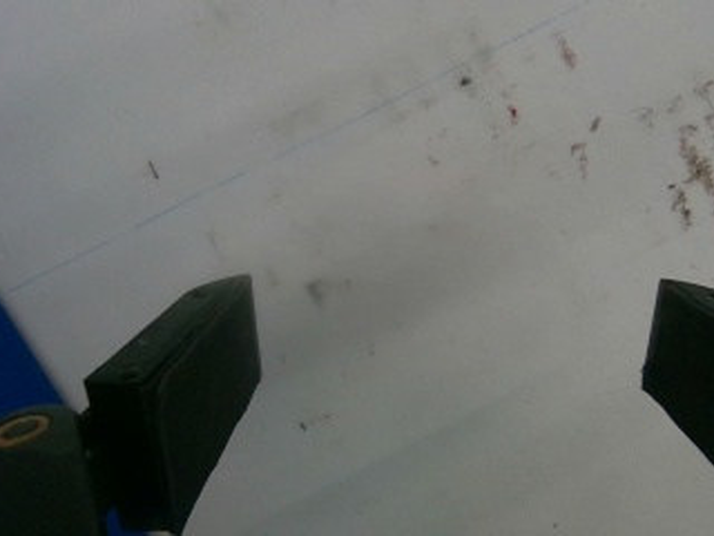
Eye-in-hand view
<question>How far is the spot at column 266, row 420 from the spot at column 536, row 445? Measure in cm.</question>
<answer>8.7 centimeters</answer>
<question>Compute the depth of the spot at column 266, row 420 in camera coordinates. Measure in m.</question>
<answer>0.154 meters</answer>
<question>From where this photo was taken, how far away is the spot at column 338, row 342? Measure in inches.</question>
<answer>5.9 inches</answer>
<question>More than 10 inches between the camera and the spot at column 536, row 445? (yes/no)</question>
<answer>No</answer>
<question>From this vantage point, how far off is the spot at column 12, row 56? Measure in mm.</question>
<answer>144 millimeters</answer>
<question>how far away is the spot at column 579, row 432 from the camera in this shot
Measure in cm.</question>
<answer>15.3 centimeters</answer>
